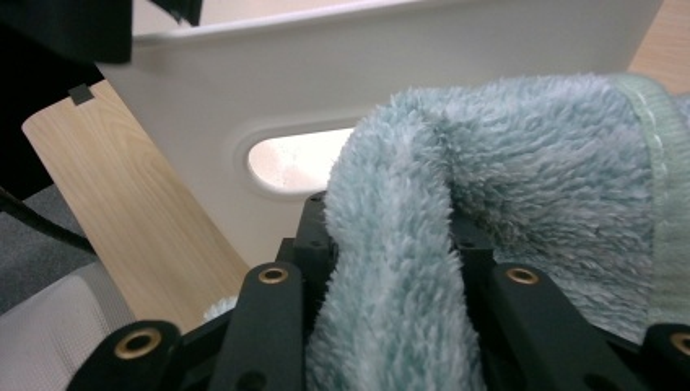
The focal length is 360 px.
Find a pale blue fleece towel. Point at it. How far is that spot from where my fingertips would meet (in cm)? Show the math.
Where the fingertips would meet: at (372, 215), depth ≈ 11.2 cm
Pale blue fleece towel: at (523, 202), depth ≈ 8.1 cm
Ahead = object depth - fingertip depth = 8.1 - 11.2 = -3.1 cm
Right of the fingertips ≈ 3.2 cm
Down from the fingertips ≈ -0.5 cm
Straight-line distance = √(ahead² + right² + down²) = √((-3.1)² + 3.2² + (-0.5)²) = 4.5 cm
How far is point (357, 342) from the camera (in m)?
0.061
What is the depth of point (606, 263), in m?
0.080
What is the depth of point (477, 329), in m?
0.070
